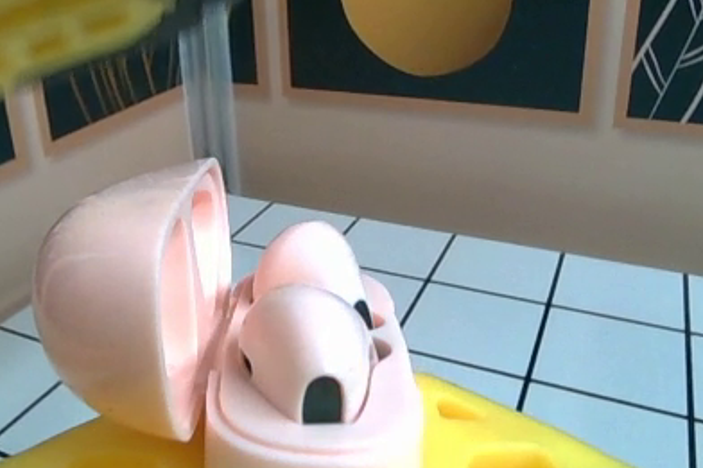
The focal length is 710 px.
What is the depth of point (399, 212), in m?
0.792
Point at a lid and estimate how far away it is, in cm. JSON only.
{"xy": [131, 271], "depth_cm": 6.3}
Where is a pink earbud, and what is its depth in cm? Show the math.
Location: (303, 341)
Opposite edges: (307, 286), (307, 422)
Span in the image = 422 - 286 = 136 px
Real span ≈ 1.2 cm
Depth = focal length · real span / span in the image = 710 · 1.2 / 136 = 6.3 cm
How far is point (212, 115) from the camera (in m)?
0.843
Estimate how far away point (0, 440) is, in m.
0.452
